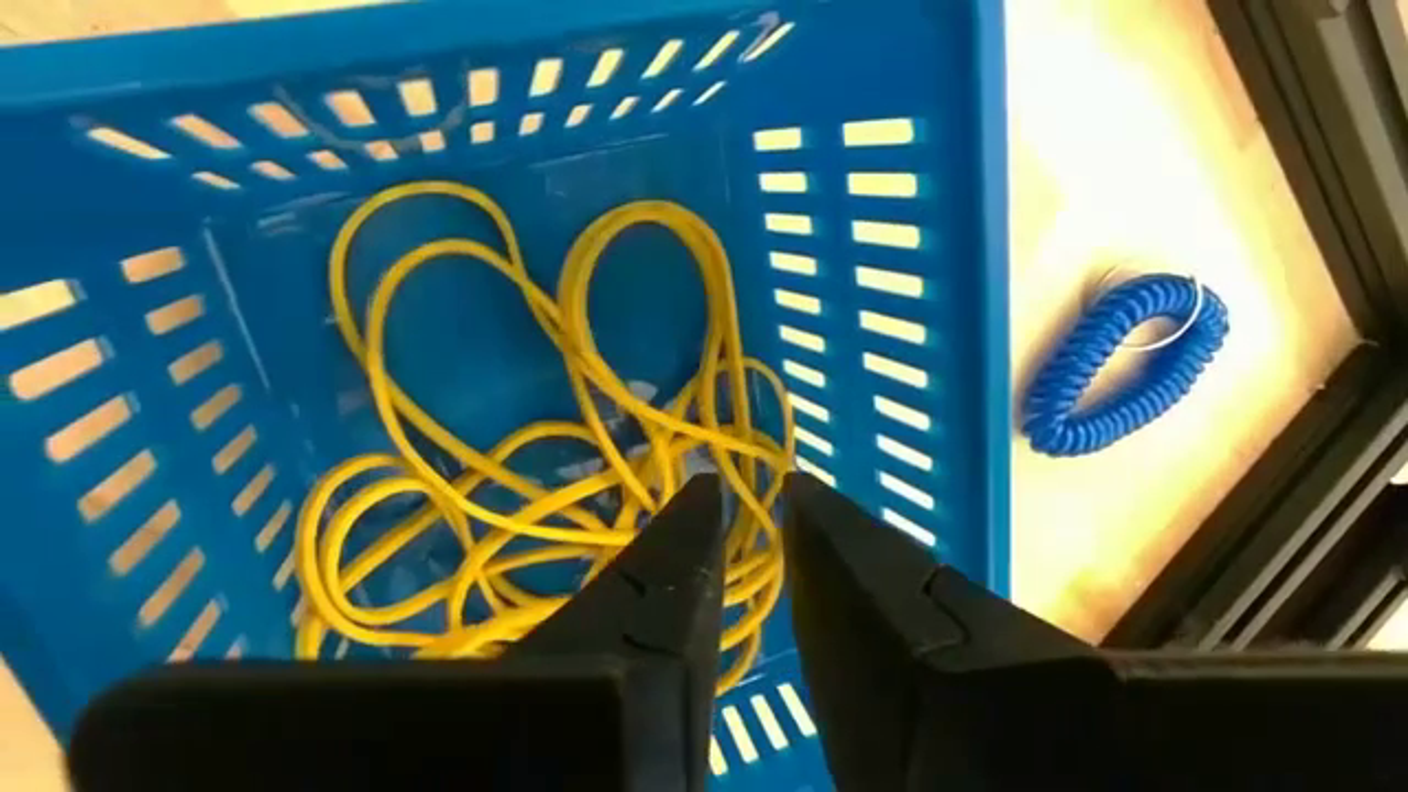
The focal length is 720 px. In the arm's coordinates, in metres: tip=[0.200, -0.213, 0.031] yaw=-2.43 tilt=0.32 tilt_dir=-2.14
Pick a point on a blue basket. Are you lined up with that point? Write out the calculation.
Blue basket: pixel (799, 117)
Where the gripper would land: (702, 439)
Offset right in the image ≈ 0.010 m
Offset up in the image ≈ 0.057 m
Image right, in the arm's axes = (cos(yaw), sin(yaw)) = (cos(-2.43), sin(-2.43)) = (-0.757, -0.653)
Image up, in the arm's axes = (-sin(yaw), cos(yaw)) = (0.653, -0.757)
Move = offset right × image right + offset up × image up = 0.010 × (-0.757, -0.653) + 0.057 × (0.653, -0.757) = (0.030, -0.050) m
Target = tip + move = (0.200, -0.213) + (0.030, -0.050) = (0.230, -0.263) m
Length of the move = √(0.030² + (-0.050)²) = 0.058 m
Lined up (within 0.02 m)? 0.058 ≥ 0.02, so no
